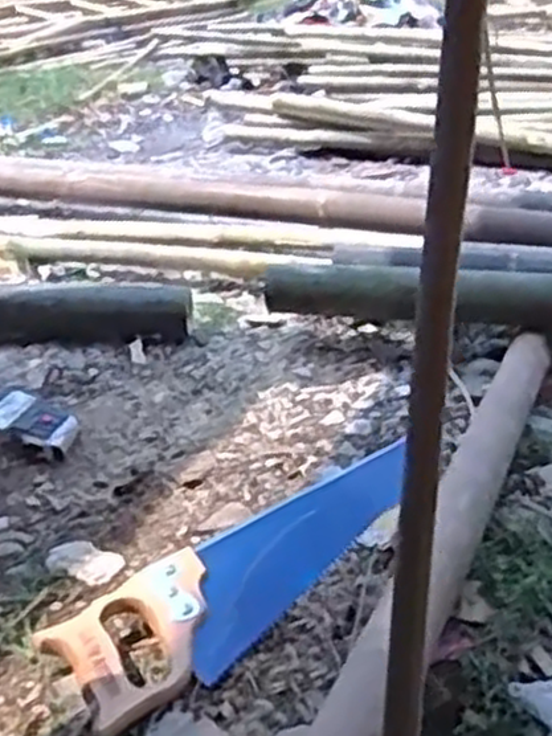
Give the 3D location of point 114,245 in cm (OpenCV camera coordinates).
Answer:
(-30.3, -23.5, 183.9)

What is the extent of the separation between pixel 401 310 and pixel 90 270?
64.8cm

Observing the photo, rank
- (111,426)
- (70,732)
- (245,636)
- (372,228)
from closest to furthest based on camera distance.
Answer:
(70,732), (245,636), (111,426), (372,228)

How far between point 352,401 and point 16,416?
1.431 ft

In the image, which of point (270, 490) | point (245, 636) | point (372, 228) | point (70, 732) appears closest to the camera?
point (70, 732)

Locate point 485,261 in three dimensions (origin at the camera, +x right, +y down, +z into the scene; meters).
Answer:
(0.329, -0.168, 1.456)

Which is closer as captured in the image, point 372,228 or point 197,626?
point 197,626

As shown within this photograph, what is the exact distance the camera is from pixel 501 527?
3.402ft

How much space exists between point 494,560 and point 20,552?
0.500 m

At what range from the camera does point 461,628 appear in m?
0.899

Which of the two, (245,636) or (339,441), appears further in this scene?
(339,441)

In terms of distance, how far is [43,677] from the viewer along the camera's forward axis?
2.916 ft

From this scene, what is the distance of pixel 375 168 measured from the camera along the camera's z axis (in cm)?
261.4

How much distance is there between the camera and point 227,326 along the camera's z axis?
155.0 centimetres

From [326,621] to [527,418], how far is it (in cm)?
44.8

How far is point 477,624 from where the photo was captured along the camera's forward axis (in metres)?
0.904

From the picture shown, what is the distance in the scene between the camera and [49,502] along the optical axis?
1142mm

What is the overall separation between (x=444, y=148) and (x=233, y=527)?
87.3cm

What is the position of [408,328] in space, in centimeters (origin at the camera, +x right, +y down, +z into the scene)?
(21.2, -6.3, 149.6)

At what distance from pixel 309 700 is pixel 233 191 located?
1.388m

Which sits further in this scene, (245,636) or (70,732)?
(245,636)

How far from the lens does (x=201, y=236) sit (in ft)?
6.080

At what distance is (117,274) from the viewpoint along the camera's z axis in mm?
1754
